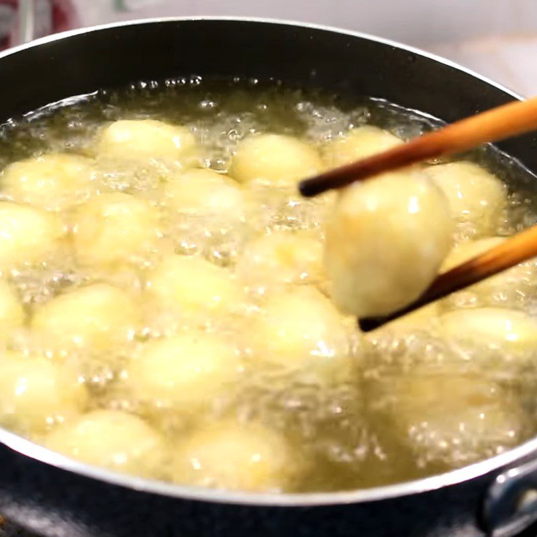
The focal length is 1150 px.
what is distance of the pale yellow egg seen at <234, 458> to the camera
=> 34.3 cm
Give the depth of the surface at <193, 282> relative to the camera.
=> 40.2 cm
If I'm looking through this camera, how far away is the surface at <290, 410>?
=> 37.0 cm
